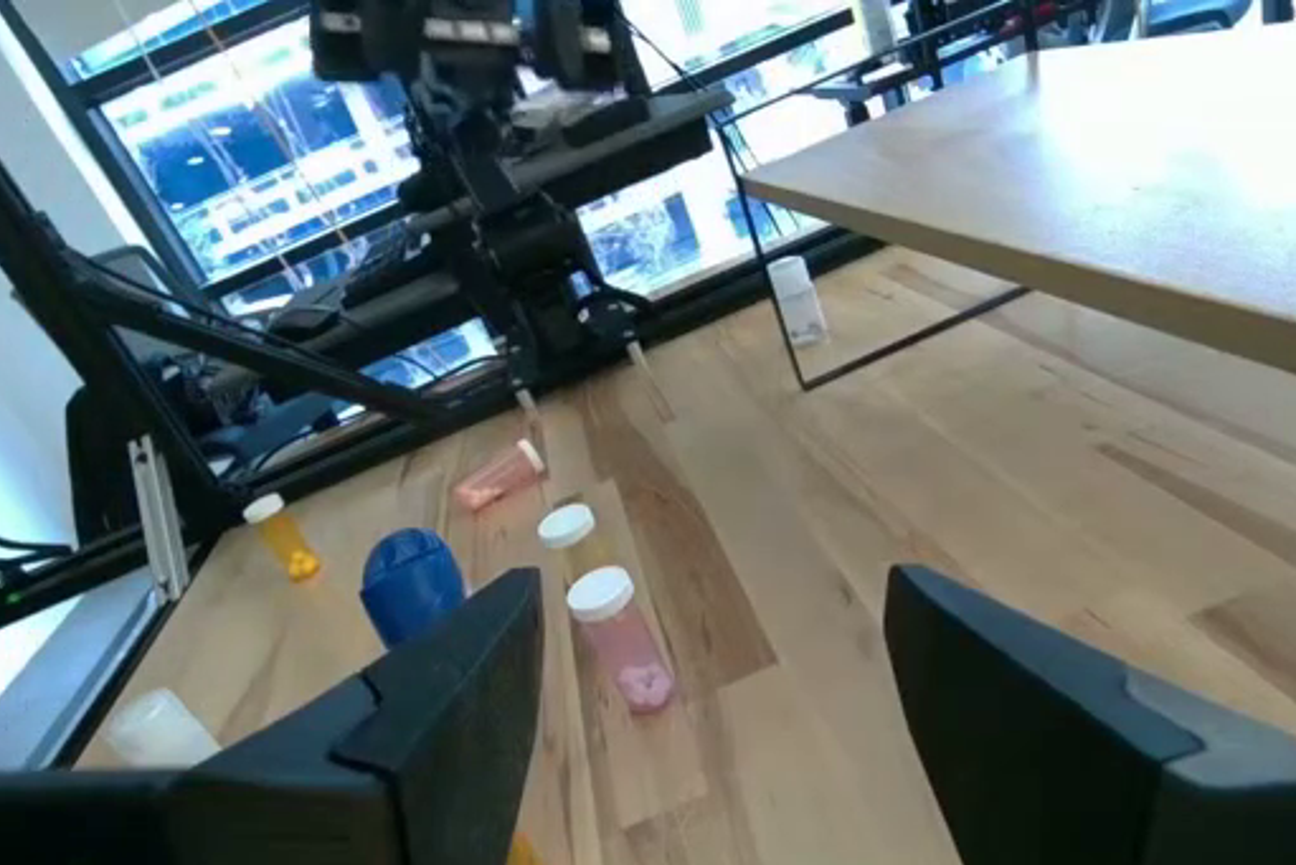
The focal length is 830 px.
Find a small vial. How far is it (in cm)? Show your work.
Pixel: (265, 516)
Edge pixels: (258, 499), (306, 577)
Size in the image = √((306 − 258)² + (577 − 499)²) = 92 px
Real size ≈ 6.5 cm
Distance from the camera = focal length × real size ÷ size in the image = 830 × 6.5 ÷ 92 = 58.6 cm
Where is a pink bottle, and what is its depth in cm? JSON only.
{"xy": [602, 592], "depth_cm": 32.6}
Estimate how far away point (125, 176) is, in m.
3.24
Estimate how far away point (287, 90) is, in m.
3.28
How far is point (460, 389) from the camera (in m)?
0.78
